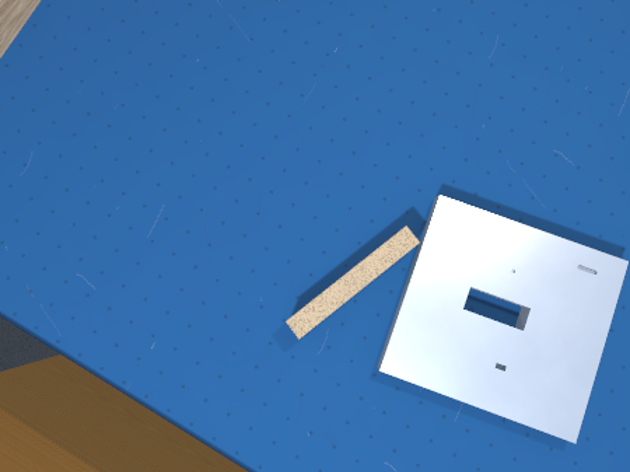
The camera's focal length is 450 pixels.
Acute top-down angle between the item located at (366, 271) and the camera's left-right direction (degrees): 38°
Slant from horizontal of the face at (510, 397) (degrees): 0°
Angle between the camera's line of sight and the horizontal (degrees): 84°
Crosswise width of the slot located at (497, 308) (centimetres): 2.5cm
